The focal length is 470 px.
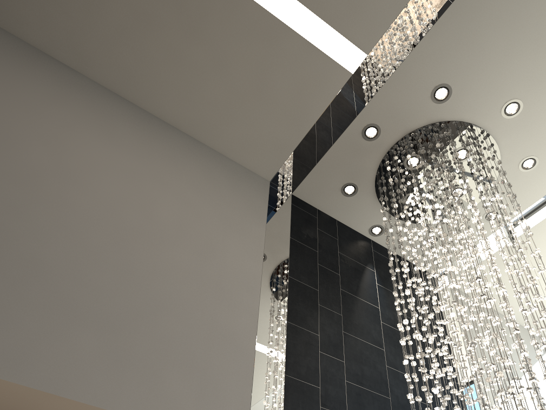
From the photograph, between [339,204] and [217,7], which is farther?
[339,204]

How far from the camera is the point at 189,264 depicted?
3911 mm

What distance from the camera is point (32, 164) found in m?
3.72

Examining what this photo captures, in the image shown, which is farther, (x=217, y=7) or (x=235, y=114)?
(x=235, y=114)

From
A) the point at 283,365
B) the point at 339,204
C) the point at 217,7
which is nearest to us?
the point at 283,365

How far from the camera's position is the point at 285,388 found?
11.7 feet

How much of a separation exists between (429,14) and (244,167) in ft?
7.24

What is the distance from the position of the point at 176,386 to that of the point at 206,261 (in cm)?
126

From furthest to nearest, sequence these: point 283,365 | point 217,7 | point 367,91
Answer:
point 367,91
point 217,7
point 283,365

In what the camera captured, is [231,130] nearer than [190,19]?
No

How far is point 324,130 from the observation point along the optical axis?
5043 mm

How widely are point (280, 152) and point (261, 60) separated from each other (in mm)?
940

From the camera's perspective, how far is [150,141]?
472cm

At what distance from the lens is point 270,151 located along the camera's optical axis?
5.22 metres

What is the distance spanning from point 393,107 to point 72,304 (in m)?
3.46

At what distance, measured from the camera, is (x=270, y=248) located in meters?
4.67

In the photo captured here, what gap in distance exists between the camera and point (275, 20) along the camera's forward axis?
444 cm

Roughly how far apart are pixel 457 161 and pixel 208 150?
252cm

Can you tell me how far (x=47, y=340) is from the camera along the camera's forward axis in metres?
2.80

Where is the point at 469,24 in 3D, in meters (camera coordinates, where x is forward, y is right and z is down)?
(4.38, 1.65, -1.46)

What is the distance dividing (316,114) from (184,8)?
1.48 metres

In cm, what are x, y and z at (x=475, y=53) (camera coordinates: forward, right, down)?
(452, 178, -128)

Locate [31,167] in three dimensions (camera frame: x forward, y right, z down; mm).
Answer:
(3697, -1828, -274)
